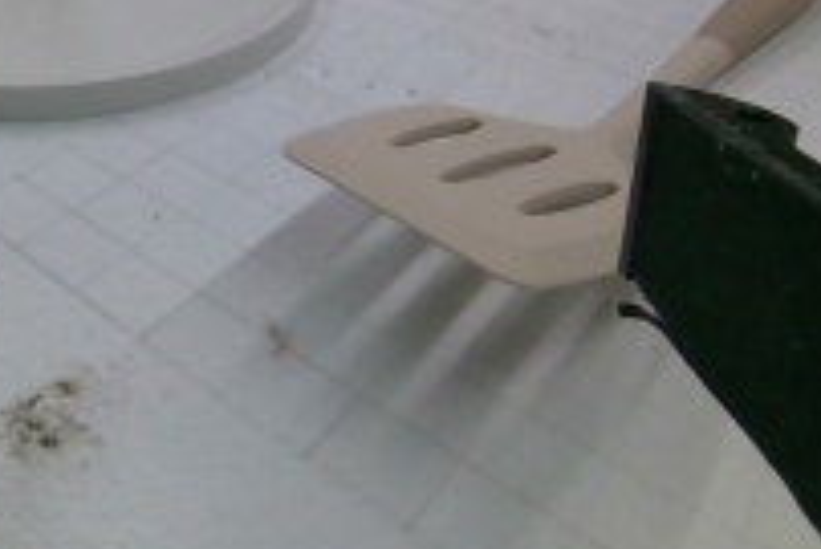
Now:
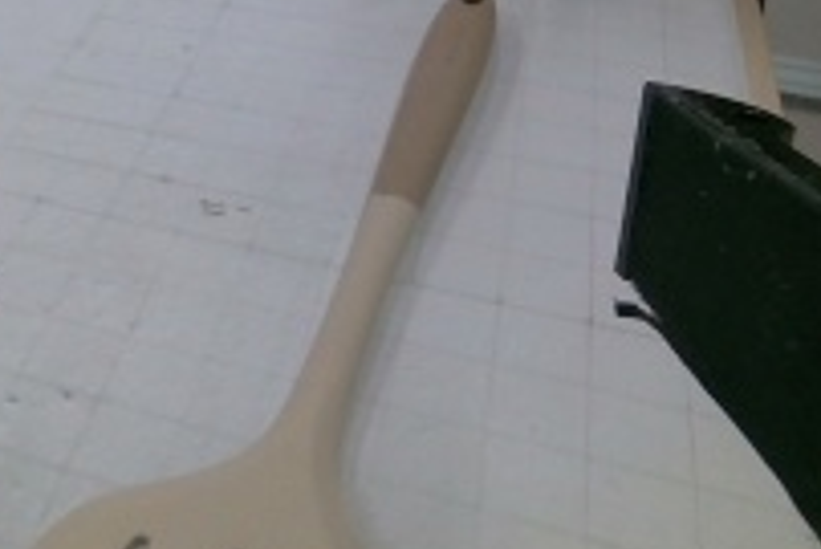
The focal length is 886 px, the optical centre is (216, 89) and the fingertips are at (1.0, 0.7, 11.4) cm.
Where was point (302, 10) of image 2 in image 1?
out of view
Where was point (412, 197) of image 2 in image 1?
[730, 49]
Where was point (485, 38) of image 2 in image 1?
out of view
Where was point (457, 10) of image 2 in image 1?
out of view
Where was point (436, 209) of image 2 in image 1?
[745, 71]
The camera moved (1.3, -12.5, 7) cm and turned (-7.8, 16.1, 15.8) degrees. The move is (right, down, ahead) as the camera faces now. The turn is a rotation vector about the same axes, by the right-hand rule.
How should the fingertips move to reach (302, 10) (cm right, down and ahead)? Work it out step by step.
In image 1: out of view, so can't triangulate
Depth by eye ≈ 35.5 cm
Right of the camera = (x - centre x) × depth / focal length = (302 - 216) × 35.5 / 886 = 3.4 cm
Down from the camera = (y - centre y) × depth / focal length = (10 - 89) × 35.5 / 886 = -3.2 cm
From the fingertips = (right, down, depth) - fingertips = (3.4, -3.2, 35.5) - (1.0, 0.7, 11.4) = (2.4, -3.9, 24.1) cm
Would closing now pinch that exact spot? no
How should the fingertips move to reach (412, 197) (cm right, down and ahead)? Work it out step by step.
In image 1: (730, 49)
Lens distortion: small
Corrected for the turn = (730, 49) rotated by (7.8, -16.1, -15.8) degrees = (405, -157)
Disparity in y = -157 - 197 = -354 px
Pixels from centre = -157 - 89 = -246 px
Depth = (focal length × move down - pixels from centre × move ahead) / disparity = (886 × (-12.5) - (-246) × 7) / (-354) = (-11075 - (-1722)) / (-354) = -9353 / (-354) = 26.4 cm
Right of the camera = (x - centre x) × depth / focal length = (412 - 216) × 26.4 / 886 = 5.8 cm
Down from the camera = (y - centre y) × depth / focal length = (197 - 89) × 26.4 / 886 = 3.2 cm
From the fingertips = (right, down, depth) - fingertips = (5.8, 3.2, 26.4) - (1.0, 0.7, 11.4) = (4.8, 2.5, 15.0) cm
Would closing now pinch that exact spot? no
